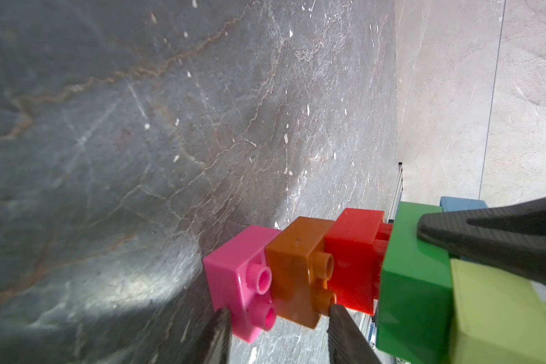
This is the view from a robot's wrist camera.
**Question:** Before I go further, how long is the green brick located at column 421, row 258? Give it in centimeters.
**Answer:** I make the green brick located at column 421, row 258 about 5.8 cm.

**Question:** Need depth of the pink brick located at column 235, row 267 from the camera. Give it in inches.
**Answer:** I'd estimate 3.1 in.

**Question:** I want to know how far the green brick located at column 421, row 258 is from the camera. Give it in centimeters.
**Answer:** Roughly 7.5 cm.

